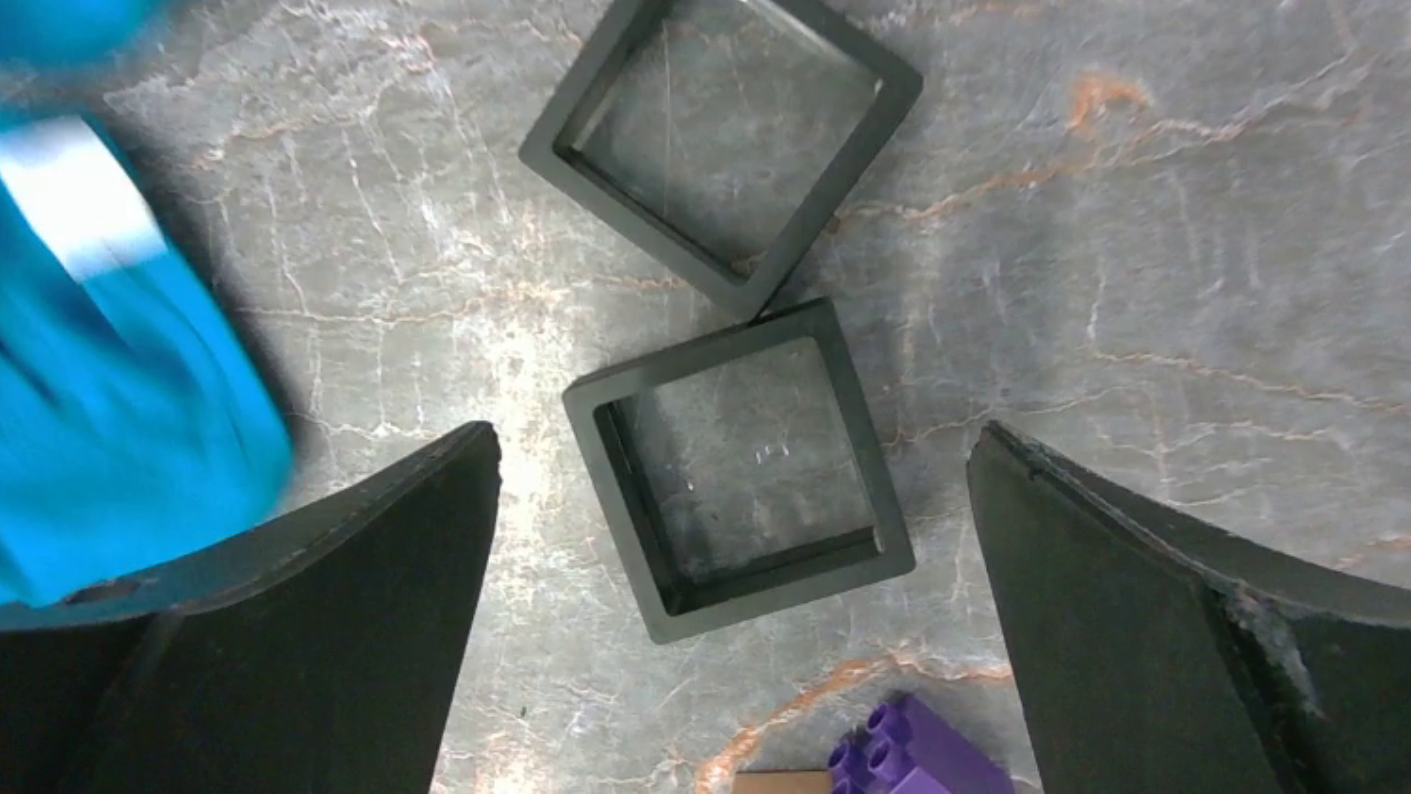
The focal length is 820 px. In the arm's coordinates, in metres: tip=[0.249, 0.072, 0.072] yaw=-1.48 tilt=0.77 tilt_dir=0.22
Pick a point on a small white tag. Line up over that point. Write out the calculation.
Small white tag: pixel (66, 191)
Spot straight below the gripper: (766, 378)
Error right in the picture ≈ -0.199 m
Error up in the picture ≈ 0.049 m
Picture right, in the arm's axes = (cos(yaw), sin(yaw)) = (cos(-1.48), sin(-1.48)) = (0.091, -0.996)
Picture up, in the arm's axes = (-sin(yaw), cos(yaw)) = (0.996, 0.091)
Move = error right × picture right + error up × picture up = -0.199 × (0.091, -0.996) + 0.049 × (0.996, 0.091) = (0.031, 0.203) m
Target = tip + move = (0.249, 0.072) + (0.031, 0.203) = (0.280, 0.275) m
Length of the move = √(0.031² + 0.203²) = 0.205 m
Lined up before the move (within 0.02 m)? 0.205 ≥ 0.02, so no
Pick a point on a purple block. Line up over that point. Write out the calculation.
Purple block: pixel (908, 757)
Spot straight below the gripper: (766, 378)
Error right in the picture ≈ 0.037 m
Error up in the picture ≈ -0.088 m
Picture right, in the arm's axes = (cos(yaw), sin(yaw)) = (cos(-1.48), sin(-1.48)) = (0.091, -0.996)
Picture up, in the arm's axes = (-sin(yaw), cos(yaw)) = (0.996, 0.091)
Move = error right × picture right + error up × picture up = 0.037 × (0.091, -0.996) + (-0.088) × (0.996, 0.091) = (-0.084, -0.045) m
Target = tip + move = (0.249, 0.072) + (-0.084, -0.045) = (0.165, 0.027) m
Length of the move = √((-0.084)² + (-0.045)²) = 0.095 m
Lined up before the move (within 0.02 m)? 0.095 ≥ 0.02, so no
